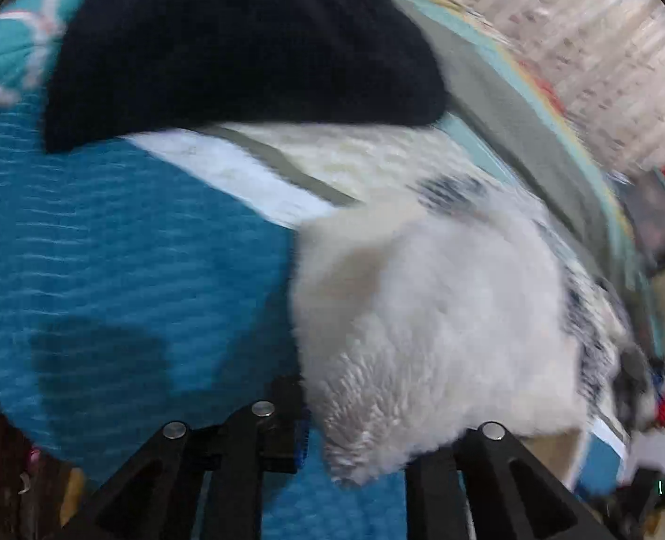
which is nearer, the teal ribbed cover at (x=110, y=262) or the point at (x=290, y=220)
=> the teal ribbed cover at (x=110, y=262)
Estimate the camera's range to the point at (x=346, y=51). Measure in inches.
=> roughly 8.1 in
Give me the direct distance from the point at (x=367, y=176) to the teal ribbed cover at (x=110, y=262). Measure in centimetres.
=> roughly 19.8 cm
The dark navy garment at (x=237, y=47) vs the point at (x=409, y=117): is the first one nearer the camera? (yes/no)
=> yes
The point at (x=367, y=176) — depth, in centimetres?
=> roughly 23.1 cm
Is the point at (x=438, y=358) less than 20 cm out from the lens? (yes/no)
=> yes
